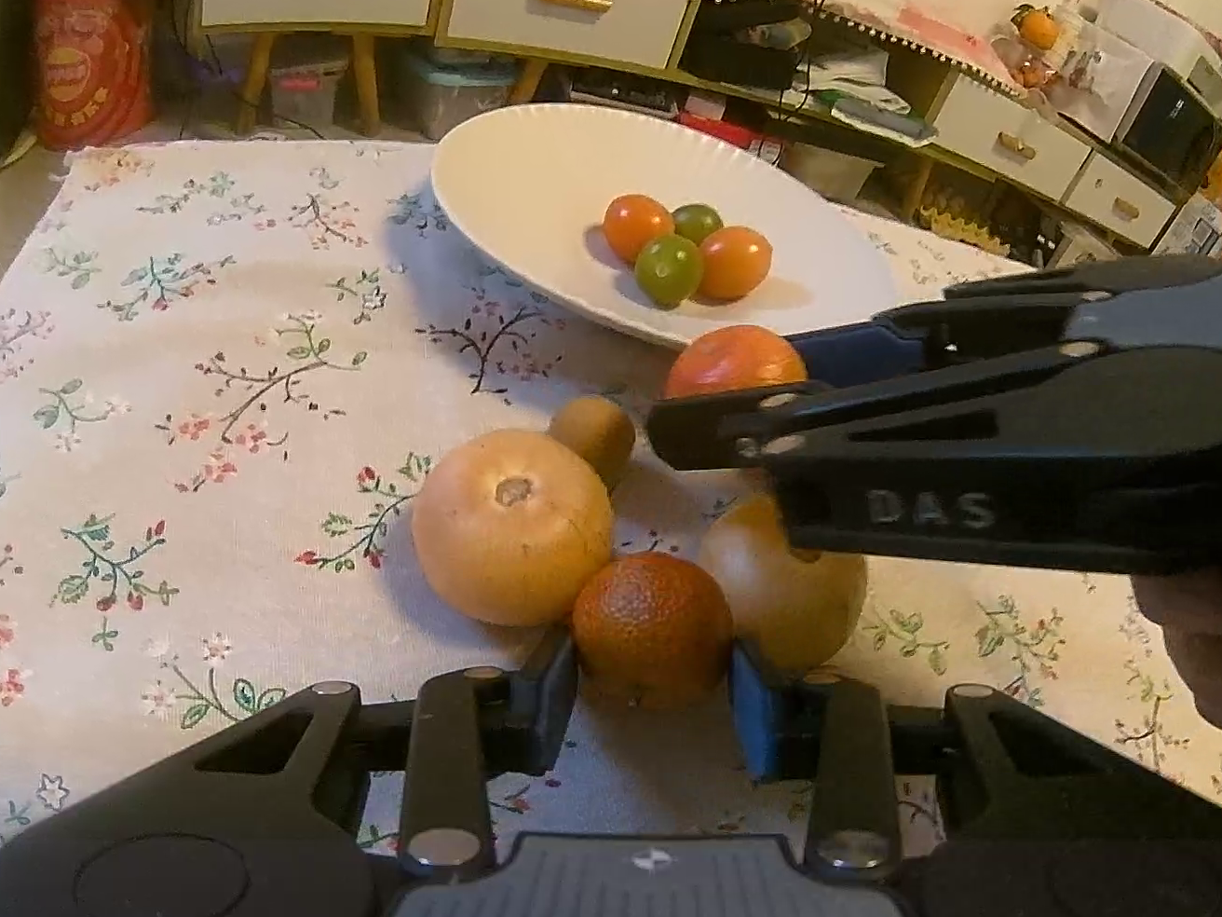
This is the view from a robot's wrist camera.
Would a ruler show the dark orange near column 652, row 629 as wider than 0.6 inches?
yes

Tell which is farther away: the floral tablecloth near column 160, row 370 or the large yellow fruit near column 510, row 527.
the floral tablecloth

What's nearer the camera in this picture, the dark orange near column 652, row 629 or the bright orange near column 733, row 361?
the dark orange

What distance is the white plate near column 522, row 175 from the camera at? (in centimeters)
29.7 centimeters

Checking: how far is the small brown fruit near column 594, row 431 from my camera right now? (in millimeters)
206 millimeters

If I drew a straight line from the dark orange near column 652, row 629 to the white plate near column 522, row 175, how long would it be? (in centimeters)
24.2 centimeters

